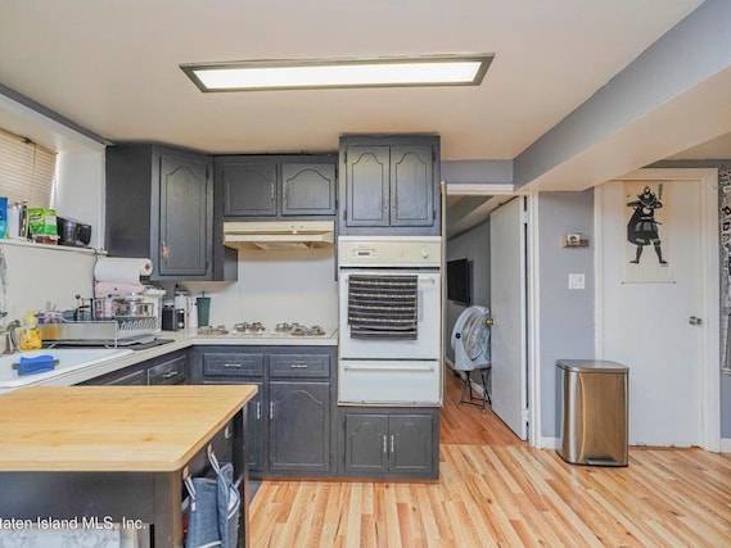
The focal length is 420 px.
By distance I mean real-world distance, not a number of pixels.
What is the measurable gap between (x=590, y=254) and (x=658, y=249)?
19.7 inches

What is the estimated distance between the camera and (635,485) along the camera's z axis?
267 centimetres

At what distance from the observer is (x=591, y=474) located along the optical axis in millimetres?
2827

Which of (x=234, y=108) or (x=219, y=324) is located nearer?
(x=234, y=108)

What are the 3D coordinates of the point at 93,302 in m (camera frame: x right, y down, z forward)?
(-1.62, 0.17, 2.43)

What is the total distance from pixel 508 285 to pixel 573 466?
1.44 metres

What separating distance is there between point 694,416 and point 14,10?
456cm

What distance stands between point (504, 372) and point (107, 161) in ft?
11.6

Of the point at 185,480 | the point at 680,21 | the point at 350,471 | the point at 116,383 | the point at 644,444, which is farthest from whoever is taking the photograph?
the point at 644,444

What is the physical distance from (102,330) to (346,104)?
1.78 m

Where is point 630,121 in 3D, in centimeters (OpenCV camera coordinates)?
(112, -65, 184)

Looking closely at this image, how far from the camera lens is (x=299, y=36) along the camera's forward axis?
1604mm

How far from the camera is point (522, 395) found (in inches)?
133

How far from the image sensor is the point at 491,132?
105 inches

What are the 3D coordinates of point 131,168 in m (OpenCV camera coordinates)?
(-1.57, -0.71, 2.75)

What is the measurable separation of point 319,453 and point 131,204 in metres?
2.05

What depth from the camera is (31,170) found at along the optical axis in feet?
8.13

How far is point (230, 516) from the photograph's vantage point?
40.3 inches

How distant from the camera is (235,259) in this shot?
328 cm

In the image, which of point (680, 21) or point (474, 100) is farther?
point (474, 100)

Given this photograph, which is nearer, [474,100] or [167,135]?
[474,100]

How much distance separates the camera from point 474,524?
221 centimetres

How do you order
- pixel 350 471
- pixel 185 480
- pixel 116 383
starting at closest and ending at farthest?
pixel 185 480 < pixel 116 383 < pixel 350 471
